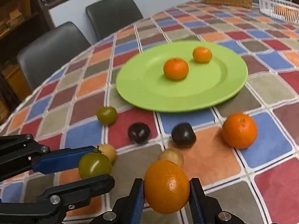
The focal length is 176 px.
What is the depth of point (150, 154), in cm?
20.2
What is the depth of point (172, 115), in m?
0.23
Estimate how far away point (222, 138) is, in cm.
19.9
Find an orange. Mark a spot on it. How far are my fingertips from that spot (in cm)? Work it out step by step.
Where the fingertips would meet: pixel (168, 184), depth ≈ 12.9 cm
Orange: pixel (166, 186), depth ≈ 10.2 cm
Ahead = object depth - fingertip depth = 10.2 - 12.9 = -2.7 cm
Right of the fingertips ≈ -0.1 cm
Down from the fingertips ≈ -0.6 cm
Straight-line distance = √(ahead² + right² + down²) = √((-2.7)² + (-0.1)² + (-0.6)²) = 2.8 cm
